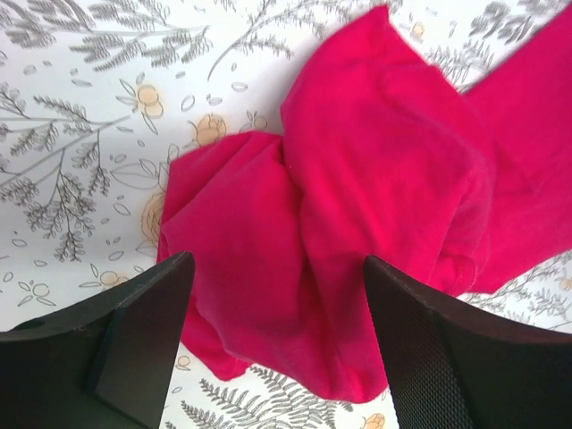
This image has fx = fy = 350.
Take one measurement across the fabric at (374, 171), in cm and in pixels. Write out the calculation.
True size ≈ 15.0 cm
Edge pixels: (300, 74), (465, 291)
Apparent size = √((465 - 300)² + (291 - 74)²) = 273 px
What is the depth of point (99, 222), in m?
0.198
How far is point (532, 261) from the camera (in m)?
0.264
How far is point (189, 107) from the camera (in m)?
0.197
